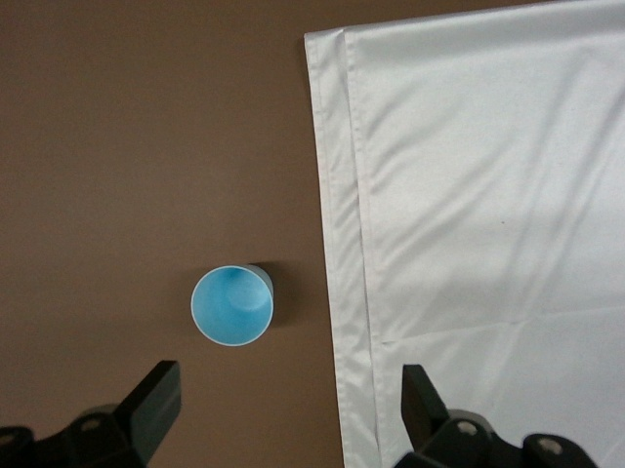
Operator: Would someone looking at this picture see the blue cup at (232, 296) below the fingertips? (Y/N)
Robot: N.
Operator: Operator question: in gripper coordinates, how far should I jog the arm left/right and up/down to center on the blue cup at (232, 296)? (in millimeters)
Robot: 84 millimeters to the left and 28 millimeters down.
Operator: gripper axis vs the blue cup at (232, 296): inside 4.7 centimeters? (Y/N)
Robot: N.
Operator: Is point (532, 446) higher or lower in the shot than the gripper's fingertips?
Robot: Lower.
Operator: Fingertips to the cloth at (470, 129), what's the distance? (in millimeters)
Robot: 361 millimeters.
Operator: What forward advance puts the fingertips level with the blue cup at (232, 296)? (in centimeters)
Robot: 26.6 centimeters.
